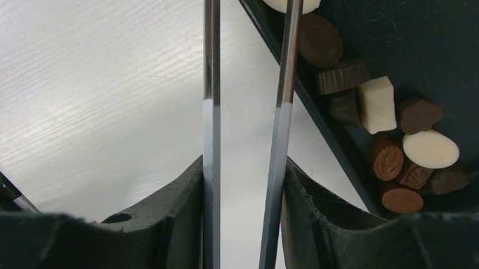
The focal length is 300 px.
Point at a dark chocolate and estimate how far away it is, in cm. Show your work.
Pixel: (319, 40)
Endpoints: (317, 66), (323, 17)
Size in the image = sqrt((323 - 317)^2 + (66 - 17)^2) = 49 px
Real size ≈ 2.9 cm
Depth = focal length * real size / size in the image = 300 * 2.9 / 49 = 17.8 cm
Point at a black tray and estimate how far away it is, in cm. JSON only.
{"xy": [440, 17], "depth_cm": 18.8}
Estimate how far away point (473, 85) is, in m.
0.207
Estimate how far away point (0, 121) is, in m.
0.248
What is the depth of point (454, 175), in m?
0.225
